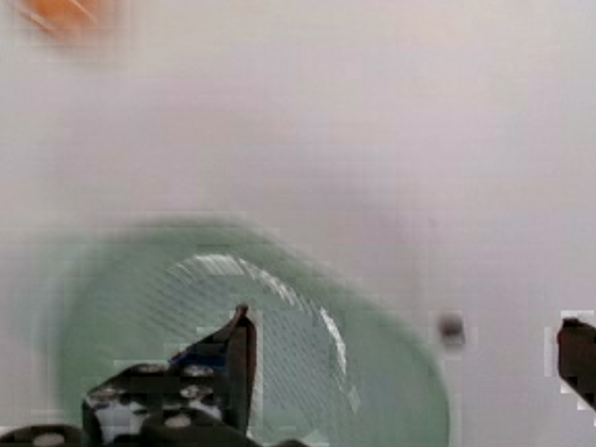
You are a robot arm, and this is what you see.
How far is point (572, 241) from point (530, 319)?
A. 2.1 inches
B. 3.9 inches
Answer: A. 2.1 inches
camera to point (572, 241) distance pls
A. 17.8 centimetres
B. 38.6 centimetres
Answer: B. 38.6 centimetres
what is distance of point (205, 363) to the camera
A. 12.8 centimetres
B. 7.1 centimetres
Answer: A. 12.8 centimetres
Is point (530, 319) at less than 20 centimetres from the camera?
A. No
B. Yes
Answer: A. No
